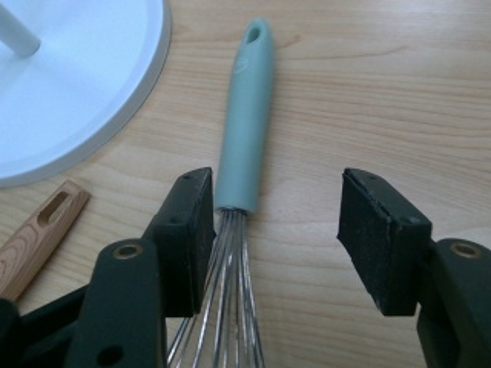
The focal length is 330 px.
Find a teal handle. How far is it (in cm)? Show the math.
Location: (250, 80)
Opposite edges: (227, 112), (268, 117)
Size in pixels = sqrt((268 - 227)**2 + (117 - 112)**2) = 41 px
Physical size ~ 2.3 cm
Distance from the camera = focal length * physical size / size in pixels = 330 * 2.3 / 41 = 18.5 cm
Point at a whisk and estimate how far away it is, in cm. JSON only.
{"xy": [217, 341], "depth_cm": 15.5}
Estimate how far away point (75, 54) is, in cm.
23.2
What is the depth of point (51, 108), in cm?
22.0
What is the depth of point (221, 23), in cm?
23.3
